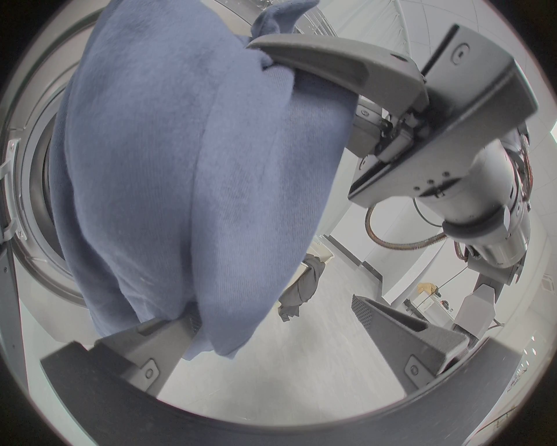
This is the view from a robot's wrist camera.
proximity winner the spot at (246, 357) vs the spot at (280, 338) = spot at (246, 357)
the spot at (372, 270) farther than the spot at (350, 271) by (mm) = 390
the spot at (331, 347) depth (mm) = 635
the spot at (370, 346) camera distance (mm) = 744
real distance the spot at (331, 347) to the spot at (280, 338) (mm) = 324
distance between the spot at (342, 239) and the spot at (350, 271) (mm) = 646
